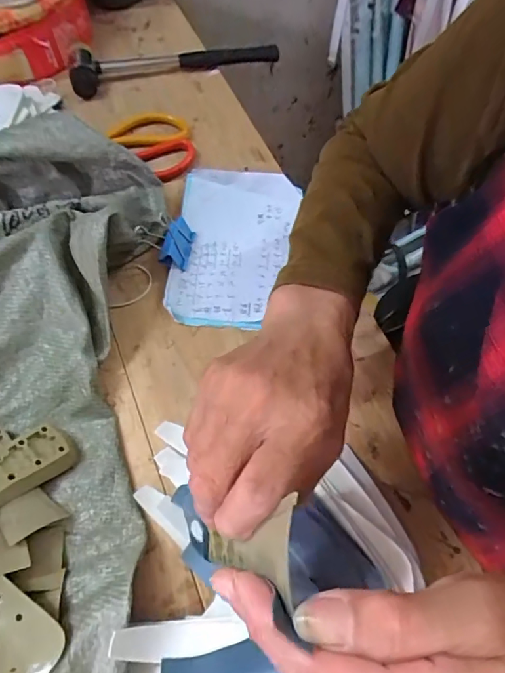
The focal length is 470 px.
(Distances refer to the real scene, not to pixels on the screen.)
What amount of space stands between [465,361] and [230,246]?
29.8 cm

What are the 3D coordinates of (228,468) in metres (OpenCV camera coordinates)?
(-0.010, 0.057, 0.202)

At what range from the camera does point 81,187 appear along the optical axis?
19.72 inches

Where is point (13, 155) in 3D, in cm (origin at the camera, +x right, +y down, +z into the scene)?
(-23.0, -17.4, 45.1)

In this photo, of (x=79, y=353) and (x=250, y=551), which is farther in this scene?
(x=79, y=353)

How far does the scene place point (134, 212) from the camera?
46.5 centimetres

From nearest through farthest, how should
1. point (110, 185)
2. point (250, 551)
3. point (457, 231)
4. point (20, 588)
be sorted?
point (250, 551) < point (457, 231) < point (20, 588) < point (110, 185)

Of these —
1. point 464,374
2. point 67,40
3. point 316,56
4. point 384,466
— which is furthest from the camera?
point 316,56

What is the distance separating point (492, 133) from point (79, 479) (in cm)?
36.4

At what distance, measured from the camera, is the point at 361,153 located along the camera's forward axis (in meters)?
0.344

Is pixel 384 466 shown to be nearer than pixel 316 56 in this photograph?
Yes

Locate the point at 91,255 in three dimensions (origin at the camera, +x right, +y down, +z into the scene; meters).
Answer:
(-0.138, -0.069, 0.400)

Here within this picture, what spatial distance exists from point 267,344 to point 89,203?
295 millimetres

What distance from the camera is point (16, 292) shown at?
1.331 feet

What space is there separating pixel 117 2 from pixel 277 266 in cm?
48.6

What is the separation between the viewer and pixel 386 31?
783 mm

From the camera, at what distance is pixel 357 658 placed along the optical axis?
0.148 metres

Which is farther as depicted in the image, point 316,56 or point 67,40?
point 316,56

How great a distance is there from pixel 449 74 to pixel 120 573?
0.376m

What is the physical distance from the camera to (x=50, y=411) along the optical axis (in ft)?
1.301

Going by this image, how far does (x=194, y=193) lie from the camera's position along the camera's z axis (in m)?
0.522

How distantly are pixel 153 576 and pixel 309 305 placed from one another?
23.5cm

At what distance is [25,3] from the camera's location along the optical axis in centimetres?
59.5
